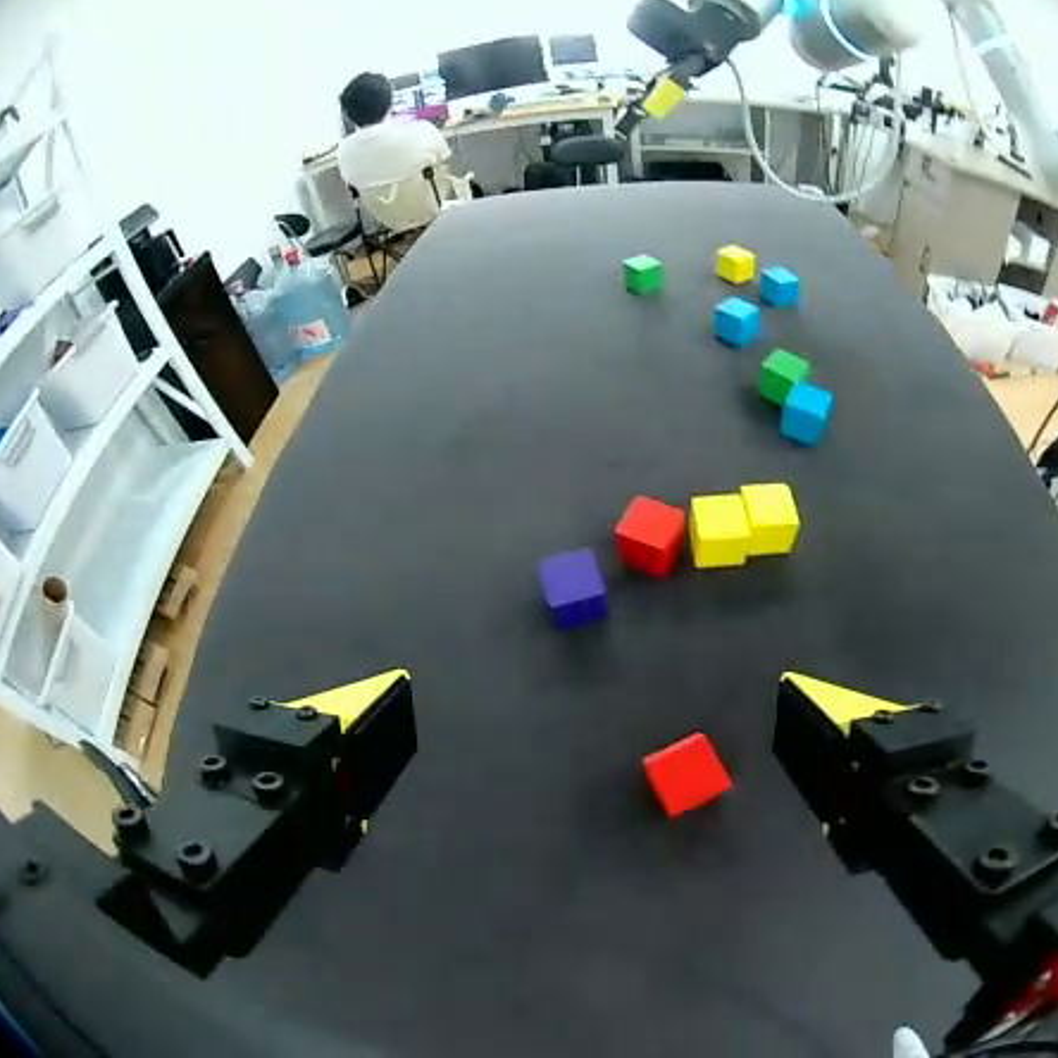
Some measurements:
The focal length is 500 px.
Suppose the image is mirrored top-to-bottom; is the end blue cube at (778, 282) then positioned lower in it than the purple cube at (573, 580)?
A: no B: yes
-> B
Would the purple cube at (573, 580) take up less of the picture if it were relocated to the end blue cube at (778, 282)'s position?
A: yes B: no
-> A
From the camera's view, which side of the purple cube at (573, 580) should you push, right or left, to slide it toward the end blue cube at (778, 282)?
A: left B: right
-> A
Should the photographer's focus distance for the end blue cube at (778, 282) be set nearer or farther compared with that for the purple cube at (573, 580)?
A: farther B: nearer
-> A
Nudge the end blue cube at (778, 282) a little rightward in the picture: are the purple cube at (573, 580) and the end blue cube at (778, 282) then further apart or closer together?
A: further apart B: closer together
-> A
